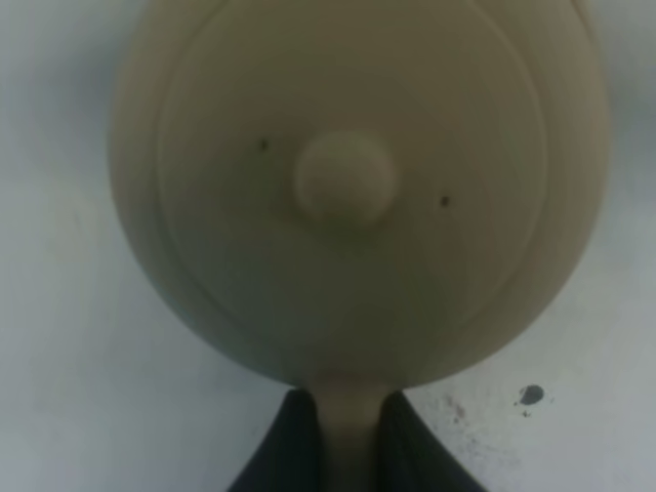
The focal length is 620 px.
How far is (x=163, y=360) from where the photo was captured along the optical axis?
0.582 feet

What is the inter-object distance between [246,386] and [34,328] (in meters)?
0.063

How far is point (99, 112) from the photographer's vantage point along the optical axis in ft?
0.530

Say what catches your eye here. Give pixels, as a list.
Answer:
- brown teapot [346,175]

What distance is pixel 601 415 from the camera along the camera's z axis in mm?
170

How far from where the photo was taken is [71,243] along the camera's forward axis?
0.563ft

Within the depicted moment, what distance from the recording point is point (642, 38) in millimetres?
147

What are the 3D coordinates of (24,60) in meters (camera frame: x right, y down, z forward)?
(-0.078, -0.047, 0.161)

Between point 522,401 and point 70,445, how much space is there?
0.132 meters

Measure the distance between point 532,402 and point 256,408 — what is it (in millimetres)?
75

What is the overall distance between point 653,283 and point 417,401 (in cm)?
6.8

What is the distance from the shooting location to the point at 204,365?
0.577ft

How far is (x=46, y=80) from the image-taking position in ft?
0.531

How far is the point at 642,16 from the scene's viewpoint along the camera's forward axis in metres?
0.146

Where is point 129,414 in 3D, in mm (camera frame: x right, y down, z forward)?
(-58, 50, 183)
